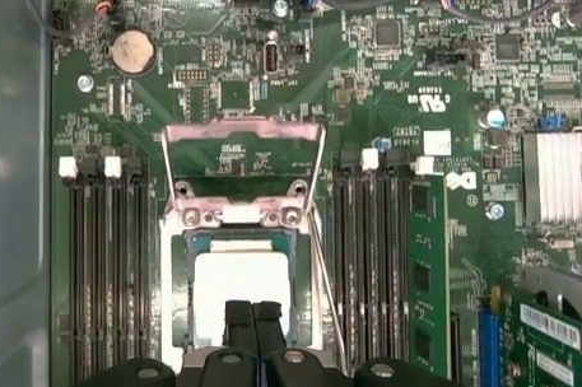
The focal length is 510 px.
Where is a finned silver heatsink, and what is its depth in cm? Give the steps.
Location: (577, 171)
Endpoints: (577, 131), (579, 221)
Size in pixels = √((579 − 577)² + (221 − 131)²) = 90 px
Physical size ≈ 4.1 cm
Distance = focal length × physical size / size in pixels = 510 × 4.1 / 90 = 23.2 cm
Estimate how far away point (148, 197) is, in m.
0.239
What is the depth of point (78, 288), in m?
0.236
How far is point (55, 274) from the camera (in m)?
0.237
